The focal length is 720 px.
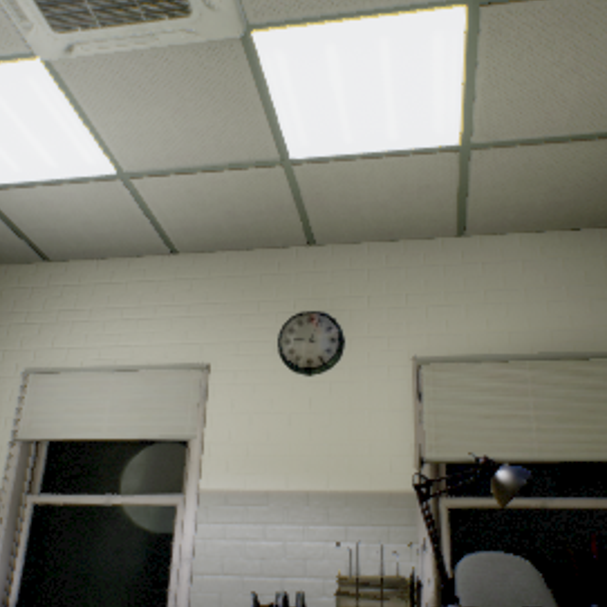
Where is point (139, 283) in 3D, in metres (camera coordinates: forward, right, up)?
(5.16, -1.19, 0.14)

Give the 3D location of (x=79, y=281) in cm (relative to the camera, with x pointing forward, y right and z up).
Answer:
(526, -167, 16)

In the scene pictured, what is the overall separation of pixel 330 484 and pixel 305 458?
23 centimetres

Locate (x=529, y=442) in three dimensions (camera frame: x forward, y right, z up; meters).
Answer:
(4.18, 1.30, -0.81)

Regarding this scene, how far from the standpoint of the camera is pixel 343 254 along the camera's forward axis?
4.98 meters

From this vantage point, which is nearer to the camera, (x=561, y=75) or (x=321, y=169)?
(x=561, y=75)

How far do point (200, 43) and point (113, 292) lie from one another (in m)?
2.34

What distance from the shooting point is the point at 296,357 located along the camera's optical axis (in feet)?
15.3

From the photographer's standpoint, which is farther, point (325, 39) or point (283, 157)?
point (283, 157)

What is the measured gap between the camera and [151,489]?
15.4ft

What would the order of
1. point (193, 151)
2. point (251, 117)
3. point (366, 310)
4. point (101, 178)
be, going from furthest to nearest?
point (366, 310)
point (101, 178)
point (193, 151)
point (251, 117)

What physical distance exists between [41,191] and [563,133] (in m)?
3.09

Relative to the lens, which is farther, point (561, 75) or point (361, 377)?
point (361, 377)

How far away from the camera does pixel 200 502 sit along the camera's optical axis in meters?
4.41

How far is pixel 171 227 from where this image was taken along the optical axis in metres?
4.84

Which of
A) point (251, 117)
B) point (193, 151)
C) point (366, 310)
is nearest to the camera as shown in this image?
point (251, 117)

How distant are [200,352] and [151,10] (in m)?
2.38

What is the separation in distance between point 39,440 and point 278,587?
1.87 meters

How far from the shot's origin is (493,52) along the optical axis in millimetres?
3349

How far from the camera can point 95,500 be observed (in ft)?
15.2

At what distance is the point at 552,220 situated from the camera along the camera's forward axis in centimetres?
464

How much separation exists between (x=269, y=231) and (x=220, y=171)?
2.41 ft

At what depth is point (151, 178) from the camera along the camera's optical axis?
432 cm
